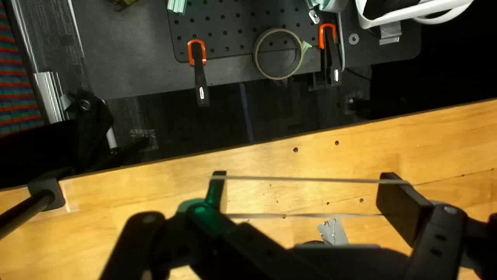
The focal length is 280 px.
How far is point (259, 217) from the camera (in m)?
0.546
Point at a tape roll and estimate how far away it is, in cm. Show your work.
Position in the image: (303, 44)
Opposite edges: (263, 75), (293, 32)
Span in the image = √((293 − 263)² + (75 − 32)²) = 52 px
Actual span ≈ 8.7 cm
Depth = focal length × actual span / span in the image = 280 × 8.7 / 52 = 46.8 cm
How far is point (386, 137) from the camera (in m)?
0.550
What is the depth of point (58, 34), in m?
1.257
